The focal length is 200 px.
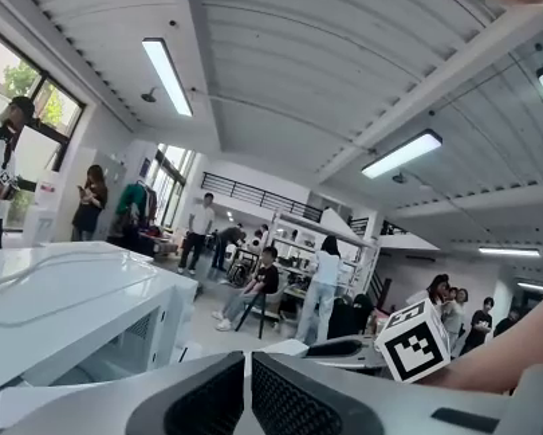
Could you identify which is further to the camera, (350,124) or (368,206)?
(368,206)

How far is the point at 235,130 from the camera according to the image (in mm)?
3304

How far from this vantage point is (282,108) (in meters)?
2.50

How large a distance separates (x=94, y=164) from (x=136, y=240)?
1893 mm

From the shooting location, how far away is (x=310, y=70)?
5.976 ft

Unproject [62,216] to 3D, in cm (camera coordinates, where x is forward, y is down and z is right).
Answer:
(216.0, -15.5, -308.5)

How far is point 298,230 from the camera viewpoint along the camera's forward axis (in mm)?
3732

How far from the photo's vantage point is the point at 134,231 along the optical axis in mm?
3742

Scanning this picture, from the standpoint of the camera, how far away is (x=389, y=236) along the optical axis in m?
5.23

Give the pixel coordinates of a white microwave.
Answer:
(48, 309)

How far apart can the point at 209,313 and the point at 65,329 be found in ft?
10.04

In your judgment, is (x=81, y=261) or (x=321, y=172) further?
(x=321, y=172)

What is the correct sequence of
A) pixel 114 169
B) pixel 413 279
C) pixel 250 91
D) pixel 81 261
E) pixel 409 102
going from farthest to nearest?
pixel 413 279 → pixel 114 169 → pixel 250 91 → pixel 409 102 → pixel 81 261

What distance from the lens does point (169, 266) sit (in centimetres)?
376.2

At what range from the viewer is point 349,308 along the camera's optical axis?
10.316 feet

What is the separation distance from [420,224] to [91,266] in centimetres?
507.5

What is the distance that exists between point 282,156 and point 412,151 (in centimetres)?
227.9

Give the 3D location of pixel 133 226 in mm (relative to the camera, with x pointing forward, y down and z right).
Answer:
(3757, 99, -2913)
